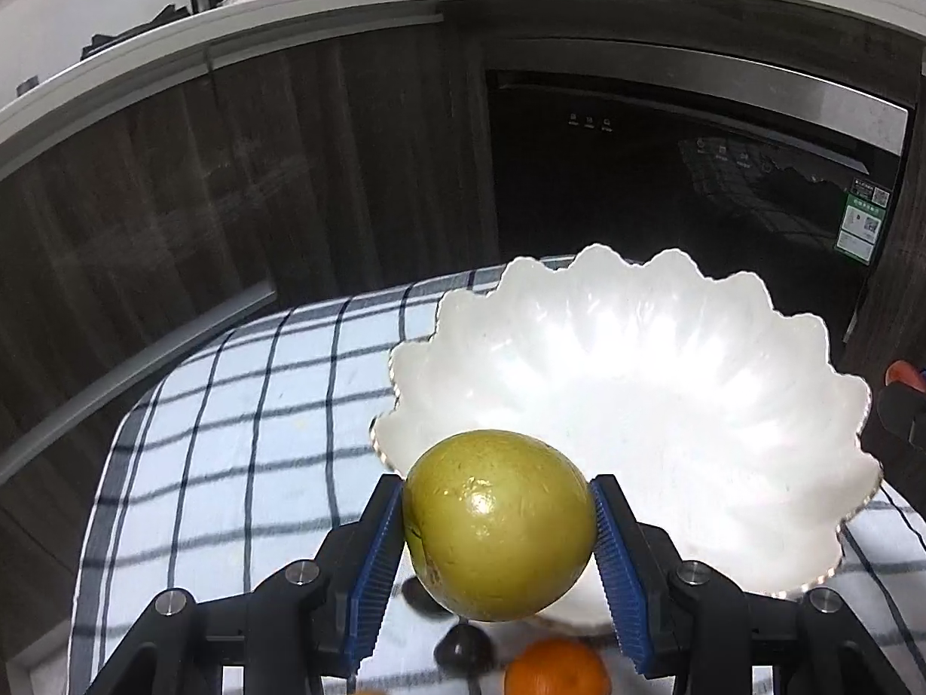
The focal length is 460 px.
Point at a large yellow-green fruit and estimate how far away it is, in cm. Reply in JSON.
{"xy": [499, 512], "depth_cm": 8.9}
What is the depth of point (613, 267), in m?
0.342
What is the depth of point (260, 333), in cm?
41.1
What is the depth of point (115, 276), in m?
0.429
